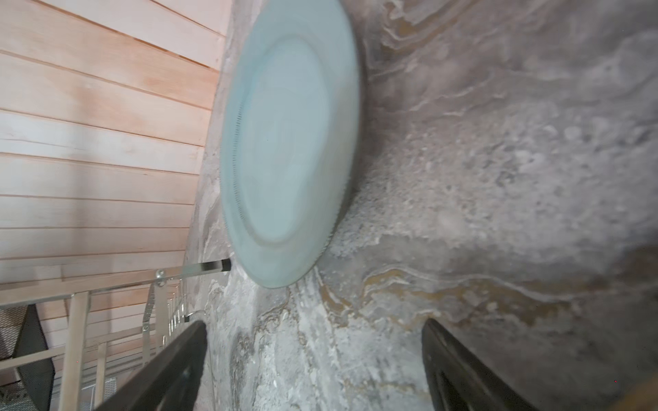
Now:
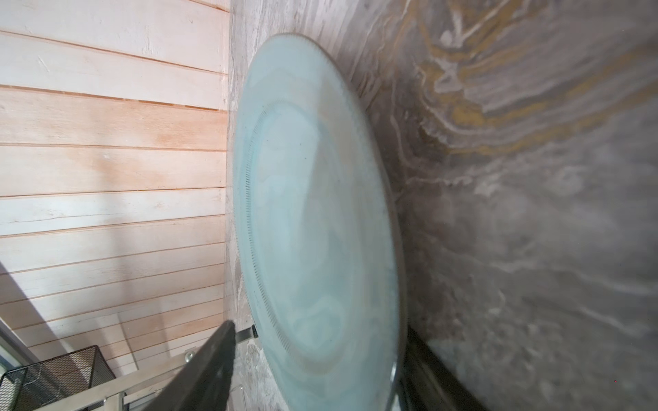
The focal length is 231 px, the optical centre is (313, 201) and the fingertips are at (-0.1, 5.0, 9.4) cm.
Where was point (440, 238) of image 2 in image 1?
[385, 107]
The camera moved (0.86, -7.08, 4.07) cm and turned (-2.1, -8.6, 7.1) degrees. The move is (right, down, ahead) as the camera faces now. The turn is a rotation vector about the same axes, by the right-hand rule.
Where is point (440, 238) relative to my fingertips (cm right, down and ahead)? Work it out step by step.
In image 1: (385, 107)
Lens distortion: small
Corrected for the turn = (385, 107) rotated by (2.1, 8.6, -7.1) degrees = (413, 80)
Disparity in y = 80 − 238 = -158 px
Pixels from centre = 80 − 201 = -121 px
Depth = (focal length × move down − pixels from centre × move ahead) / disparity = (231 × (-7.08) − (-121) × 4.07) / (-158) = (-1635.48 − (-492.47)) / (-158) = -1143.01 / (-158) = 7.2 cm
Right of the camera = (x − centre x) × depth / focal length = (440 − 313) × 7.2 / 231 = 4.0 cm
Down from the camera = (y − centre y) × depth / focal length = (238 − 201) × 7.2 / 231 = 1.2 cm
Offset = (right, down, depth) − fingertips = (4.0, 1.2, 7.2) − (-0.1, 5.0, 9.4) = (4.1, -3.8, -2.2) cm
Between the fingers? no
